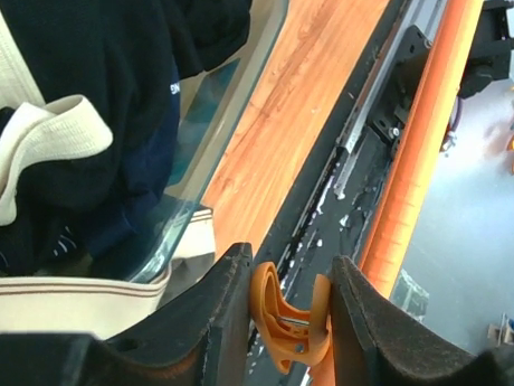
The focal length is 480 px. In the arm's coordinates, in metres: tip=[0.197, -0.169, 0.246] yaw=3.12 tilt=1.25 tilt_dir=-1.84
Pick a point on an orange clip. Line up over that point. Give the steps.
Orange clip: at (294, 328)
Spot straight below the gripper: (132, 293)
Gap right in the picture ≈ 0.003 m
Gap up in the picture ≈ -0.020 m
Picture right, in the arm's axes = (cos(yaw), sin(yaw)) = (cos(3.12), sin(3.12)) = (-1.000, 0.022)
Picture up, in the arm's axes = (-sin(yaw), cos(yaw)) = (-0.022, -1.000)
Move = gap right × picture right + gap up × picture up = 0.003 × (-1.000, 0.022) + (-0.020) × (-0.022, -1.000) = (-0.003, 0.020) m
New position = tip + move = (0.197, -0.169) + (-0.003, 0.020) = (0.194, -0.149) m
Length of the move = √((-0.003)² + 0.020²) = 0.02022 m
Lined up to begin with (within 0.02 m)? 0.02022 ≥ 0.02, so no
